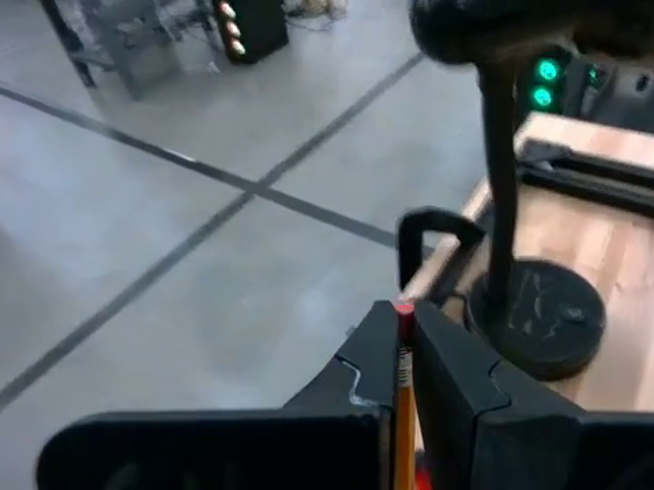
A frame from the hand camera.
In this photo, does the point at (326, 218) lie less than 4 m from the point the shot was taken from?
Yes.
Guess how far the point at (442, 75) is from the lens. Give it in m. Leave out the unit.
2.78
camera to the point at (85, 86) distance pls
Give it in m. Leave out the unit.
3.46
camera distance: the point at (120, 170) less than the point at (292, 376)?
No.
In this image, is the point at (106, 144) over 2 m away from the camera?
Yes.
What's the camera's distance to the point at (93, 213) (m)? Leave out the unit.
2.27
